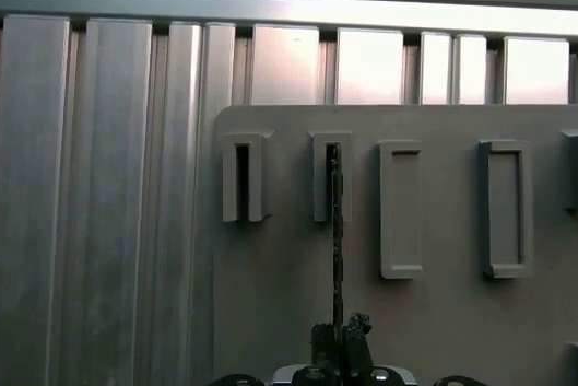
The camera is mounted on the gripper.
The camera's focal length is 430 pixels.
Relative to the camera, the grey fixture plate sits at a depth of 19 cm.
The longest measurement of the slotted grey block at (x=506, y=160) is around 6 cm.
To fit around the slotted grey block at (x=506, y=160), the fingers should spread 2 cm.
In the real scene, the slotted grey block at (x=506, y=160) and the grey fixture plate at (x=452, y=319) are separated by 8 cm, point to point.
